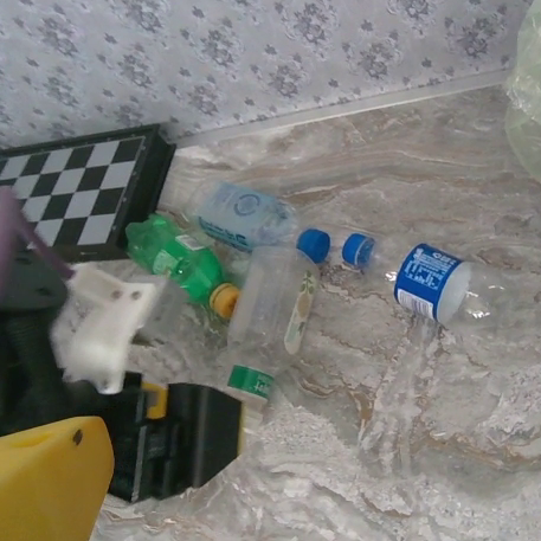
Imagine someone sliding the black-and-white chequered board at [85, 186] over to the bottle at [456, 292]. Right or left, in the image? Right
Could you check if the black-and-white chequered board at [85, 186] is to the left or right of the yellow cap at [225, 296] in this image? Left
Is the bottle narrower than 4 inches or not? Yes
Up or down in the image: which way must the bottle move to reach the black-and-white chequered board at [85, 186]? Up
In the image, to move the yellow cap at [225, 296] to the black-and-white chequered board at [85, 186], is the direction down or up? Up
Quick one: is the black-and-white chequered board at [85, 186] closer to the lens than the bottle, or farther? Farther
